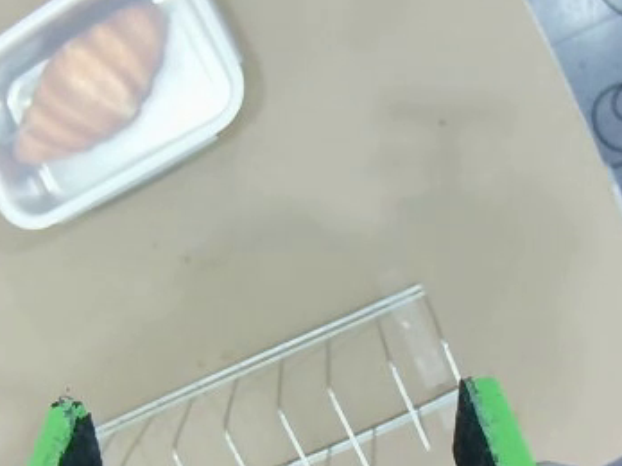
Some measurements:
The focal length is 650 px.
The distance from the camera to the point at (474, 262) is 45 centimeters.
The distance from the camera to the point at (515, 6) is 43 centimeters.
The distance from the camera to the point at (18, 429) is 50 centimeters.
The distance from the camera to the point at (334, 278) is 46 centimeters.
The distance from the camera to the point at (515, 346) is 45 centimeters.
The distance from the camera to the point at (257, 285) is 47 centimeters.
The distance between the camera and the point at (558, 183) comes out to 44 centimeters.
